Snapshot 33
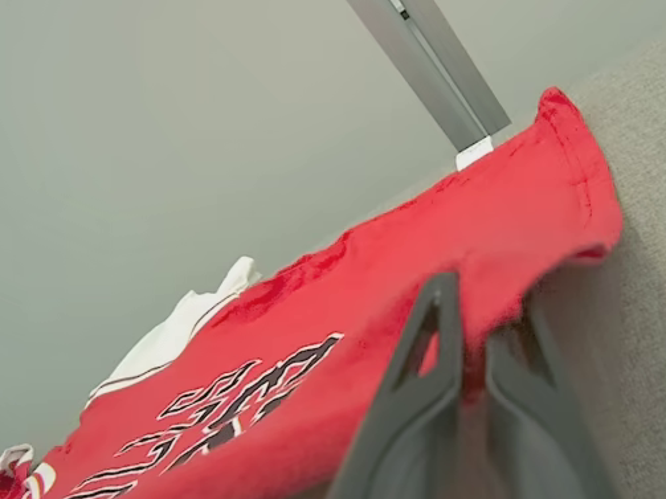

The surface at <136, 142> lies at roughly 812 mm from the camera.
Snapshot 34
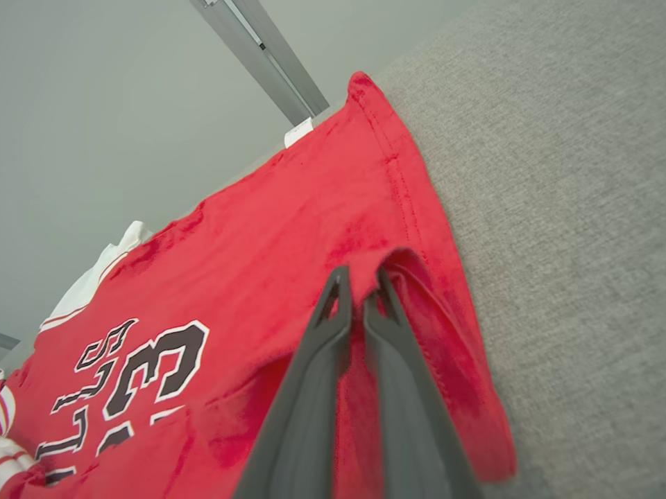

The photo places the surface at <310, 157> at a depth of 237 mm.
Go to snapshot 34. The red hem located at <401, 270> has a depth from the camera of 113 mm.
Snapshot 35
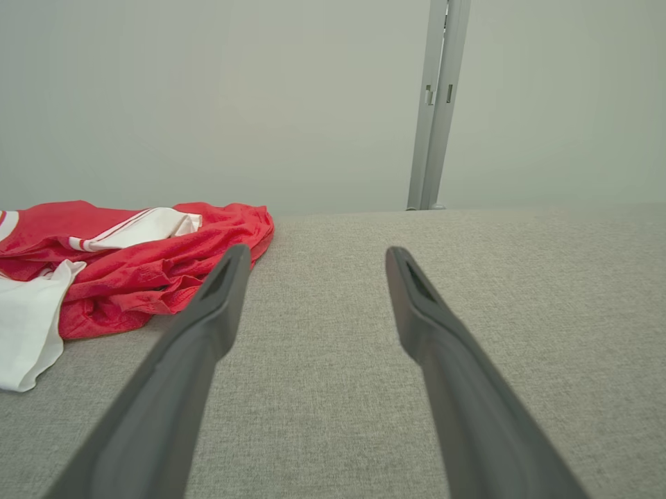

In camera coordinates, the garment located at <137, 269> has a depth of 261 mm.
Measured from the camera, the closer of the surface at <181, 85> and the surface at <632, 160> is the surface at <181, 85>.
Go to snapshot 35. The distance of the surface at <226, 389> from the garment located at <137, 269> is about 123 mm.
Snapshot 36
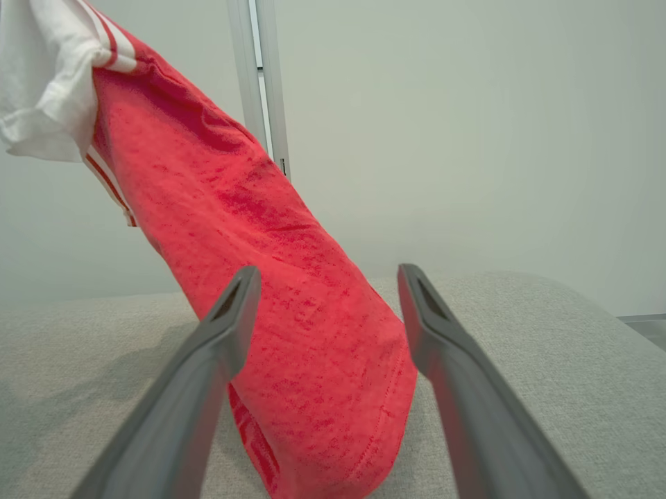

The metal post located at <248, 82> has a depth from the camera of 631 mm.
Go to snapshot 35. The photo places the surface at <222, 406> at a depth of 214 mm.
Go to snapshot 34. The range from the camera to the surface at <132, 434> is 169 mm.
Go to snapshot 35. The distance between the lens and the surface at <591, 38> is 651 mm.
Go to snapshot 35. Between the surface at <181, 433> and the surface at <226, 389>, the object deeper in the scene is the surface at <226, 389>.
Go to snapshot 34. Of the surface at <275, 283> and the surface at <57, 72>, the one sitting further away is the surface at <57, 72>.
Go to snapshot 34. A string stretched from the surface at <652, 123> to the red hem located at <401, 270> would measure 107 mm.
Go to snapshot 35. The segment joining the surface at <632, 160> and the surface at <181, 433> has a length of 1043 mm.
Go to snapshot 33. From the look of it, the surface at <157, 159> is 820 mm from the camera.
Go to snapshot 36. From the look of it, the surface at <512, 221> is 754 mm from the camera.
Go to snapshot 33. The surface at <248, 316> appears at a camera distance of 441 mm.
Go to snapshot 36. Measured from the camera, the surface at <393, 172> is 707 mm away.
